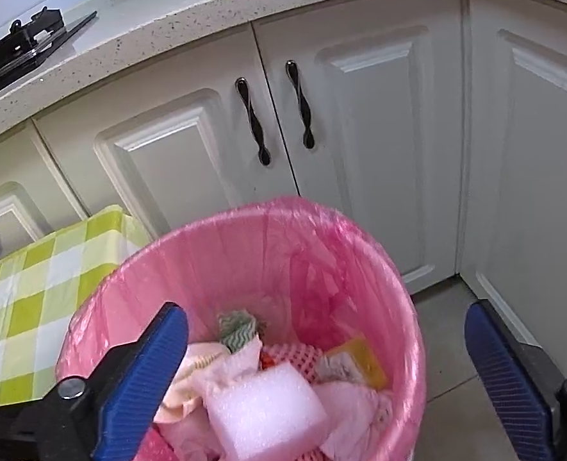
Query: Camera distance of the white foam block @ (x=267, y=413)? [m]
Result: ~0.230m
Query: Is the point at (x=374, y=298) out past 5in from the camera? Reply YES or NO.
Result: YES
